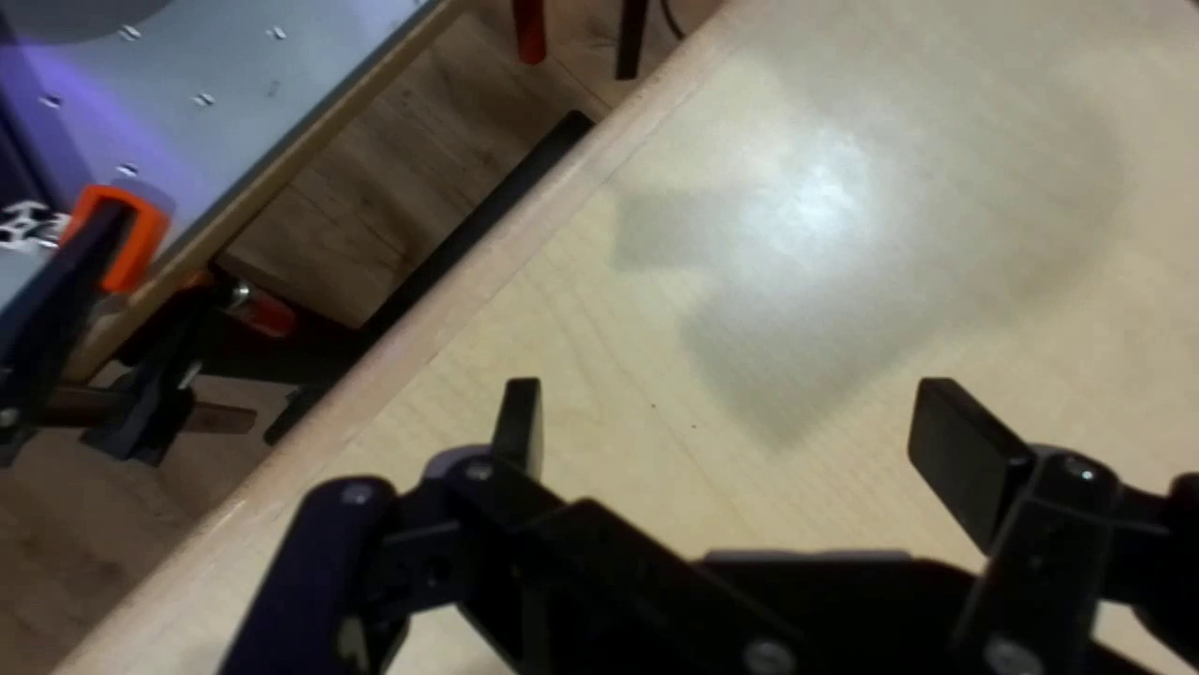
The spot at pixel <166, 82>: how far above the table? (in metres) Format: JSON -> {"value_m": 0.024}
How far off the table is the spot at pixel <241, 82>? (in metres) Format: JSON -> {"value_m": 0.024}
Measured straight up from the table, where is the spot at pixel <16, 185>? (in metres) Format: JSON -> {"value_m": 0.042}
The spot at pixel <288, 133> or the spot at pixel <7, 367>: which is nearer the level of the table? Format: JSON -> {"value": "spot at pixel <288, 133>"}
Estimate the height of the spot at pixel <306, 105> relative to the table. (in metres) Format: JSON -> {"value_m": 0.025}
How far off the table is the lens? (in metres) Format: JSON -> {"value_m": 0.302}
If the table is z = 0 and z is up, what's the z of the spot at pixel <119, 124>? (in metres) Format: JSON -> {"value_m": 0.024}
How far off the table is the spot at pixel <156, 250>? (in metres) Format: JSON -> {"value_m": 0.024}
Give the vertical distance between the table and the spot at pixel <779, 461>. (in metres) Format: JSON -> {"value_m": 0.000}
